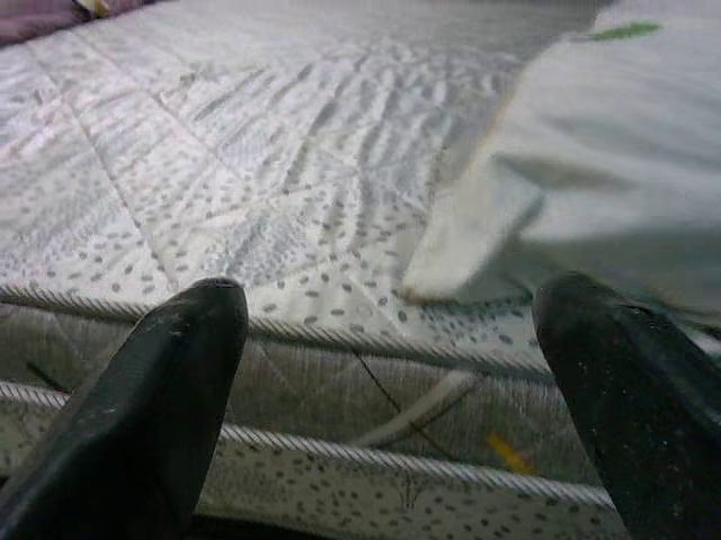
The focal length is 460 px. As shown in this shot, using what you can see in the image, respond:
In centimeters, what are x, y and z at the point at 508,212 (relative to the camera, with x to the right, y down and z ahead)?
(9.5, -3.8, 30.0)

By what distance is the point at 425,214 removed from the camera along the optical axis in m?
0.377

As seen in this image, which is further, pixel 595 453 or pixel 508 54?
pixel 508 54

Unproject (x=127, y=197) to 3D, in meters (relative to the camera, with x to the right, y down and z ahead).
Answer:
(-0.202, -0.063, 0.395)

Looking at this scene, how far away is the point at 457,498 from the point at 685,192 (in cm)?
22.1

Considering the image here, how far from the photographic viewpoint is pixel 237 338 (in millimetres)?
96

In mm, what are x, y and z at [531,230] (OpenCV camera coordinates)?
(107, -26, 294)

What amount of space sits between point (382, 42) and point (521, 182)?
705mm

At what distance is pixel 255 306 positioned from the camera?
288 millimetres

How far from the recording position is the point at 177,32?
93.4 centimetres

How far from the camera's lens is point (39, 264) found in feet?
1.054

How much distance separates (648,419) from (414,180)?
0.375 meters

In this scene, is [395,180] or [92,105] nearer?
[395,180]

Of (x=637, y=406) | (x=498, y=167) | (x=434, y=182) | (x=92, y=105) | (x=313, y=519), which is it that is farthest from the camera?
(x=92, y=105)

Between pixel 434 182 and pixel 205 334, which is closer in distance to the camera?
pixel 205 334

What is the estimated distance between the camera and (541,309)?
9.9cm

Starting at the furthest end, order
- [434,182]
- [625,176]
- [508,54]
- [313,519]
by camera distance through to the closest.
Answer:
[508,54] > [434,182] > [313,519] > [625,176]

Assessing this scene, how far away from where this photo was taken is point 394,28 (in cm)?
97.4

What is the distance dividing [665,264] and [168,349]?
0.848 ft

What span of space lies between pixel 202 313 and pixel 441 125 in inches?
20.03

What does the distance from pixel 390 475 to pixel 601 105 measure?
0.254 meters

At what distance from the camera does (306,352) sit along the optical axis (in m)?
0.270

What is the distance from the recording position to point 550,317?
0.309ft
